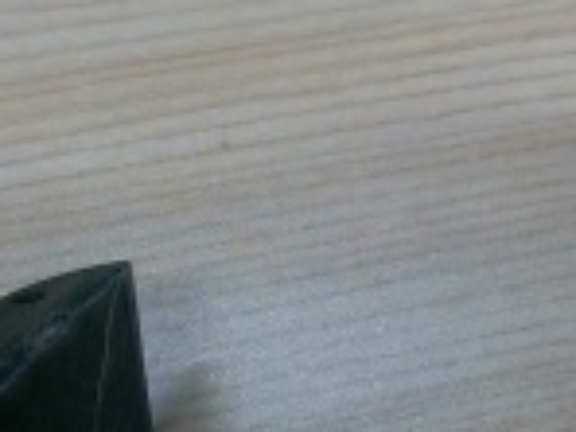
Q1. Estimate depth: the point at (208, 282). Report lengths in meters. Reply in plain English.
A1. The estimated depth of the point at (208, 282) from the camera is 0.110 meters.

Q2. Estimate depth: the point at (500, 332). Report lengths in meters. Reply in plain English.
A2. The estimated depth of the point at (500, 332) from the camera is 0.099 meters.

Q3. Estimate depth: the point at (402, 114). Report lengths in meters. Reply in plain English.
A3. The estimated depth of the point at (402, 114) from the camera is 0.117 meters.

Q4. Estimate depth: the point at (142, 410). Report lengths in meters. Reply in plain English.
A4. The estimated depth of the point at (142, 410) from the camera is 0.090 meters.

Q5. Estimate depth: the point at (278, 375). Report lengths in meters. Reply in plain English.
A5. The estimated depth of the point at (278, 375) from the camera is 0.102 meters.

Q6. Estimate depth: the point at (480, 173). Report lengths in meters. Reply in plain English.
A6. The estimated depth of the point at (480, 173) from the camera is 0.111 meters.

